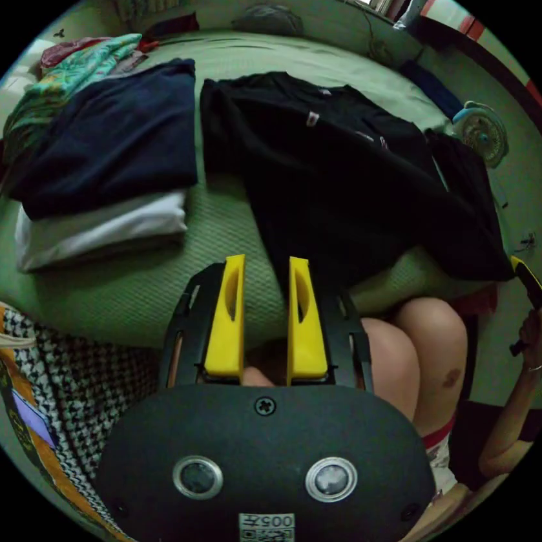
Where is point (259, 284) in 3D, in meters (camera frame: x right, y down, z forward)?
(-0.016, 0.019, 0.252)

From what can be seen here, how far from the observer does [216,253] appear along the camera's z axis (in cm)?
24.6

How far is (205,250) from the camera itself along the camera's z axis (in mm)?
243

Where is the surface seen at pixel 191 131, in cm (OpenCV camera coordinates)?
(-12.2, -21.5, 21.6)

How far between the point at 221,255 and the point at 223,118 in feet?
0.71

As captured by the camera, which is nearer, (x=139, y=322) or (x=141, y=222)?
(x=141, y=222)

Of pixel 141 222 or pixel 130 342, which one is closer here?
pixel 141 222

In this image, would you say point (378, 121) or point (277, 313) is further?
point (378, 121)

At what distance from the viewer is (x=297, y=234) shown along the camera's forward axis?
0.26 metres

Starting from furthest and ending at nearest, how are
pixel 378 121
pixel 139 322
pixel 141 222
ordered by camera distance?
pixel 378 121
pixel 139 322
pixel 141 222

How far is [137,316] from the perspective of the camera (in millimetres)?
225

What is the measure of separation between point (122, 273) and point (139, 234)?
0.246ft

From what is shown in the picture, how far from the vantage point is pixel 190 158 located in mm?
217

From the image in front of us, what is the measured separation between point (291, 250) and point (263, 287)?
0.07 metres

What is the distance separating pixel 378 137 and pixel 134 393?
107.2 centimetres

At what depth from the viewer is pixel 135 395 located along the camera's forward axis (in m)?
0.45

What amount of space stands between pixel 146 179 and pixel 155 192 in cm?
2.3

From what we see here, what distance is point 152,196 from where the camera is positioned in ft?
0.69

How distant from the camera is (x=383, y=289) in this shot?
281 millimetres

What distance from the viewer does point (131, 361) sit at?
47.3 centimetres

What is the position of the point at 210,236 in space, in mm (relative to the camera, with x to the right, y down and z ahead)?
(-85, -49, 248)

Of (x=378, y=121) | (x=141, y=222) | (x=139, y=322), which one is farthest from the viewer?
(x=378, y=121)

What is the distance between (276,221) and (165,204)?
0.16 meters
